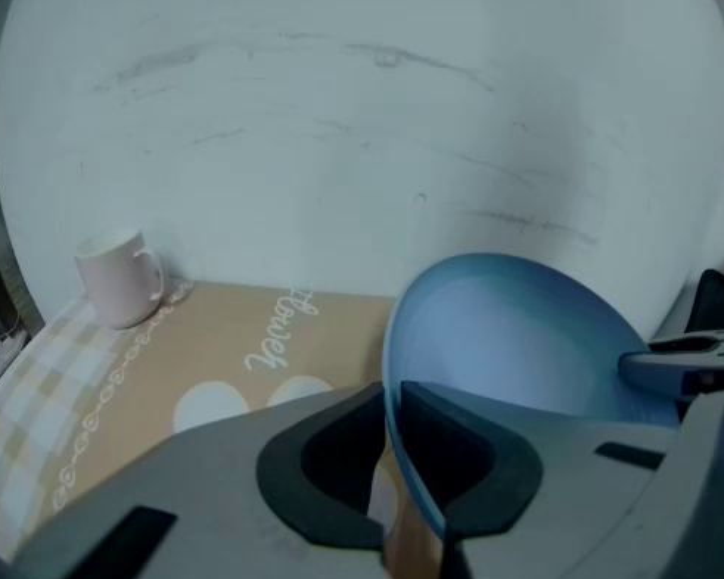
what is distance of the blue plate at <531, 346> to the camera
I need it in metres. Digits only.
0.149
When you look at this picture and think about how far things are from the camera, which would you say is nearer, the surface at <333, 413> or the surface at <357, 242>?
surface at <333, 413>
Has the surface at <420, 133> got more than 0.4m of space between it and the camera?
no
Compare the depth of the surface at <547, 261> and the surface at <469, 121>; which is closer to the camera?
surface at <469, 121>
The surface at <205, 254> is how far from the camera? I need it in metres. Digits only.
0.267
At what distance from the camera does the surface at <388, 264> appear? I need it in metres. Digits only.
0.282
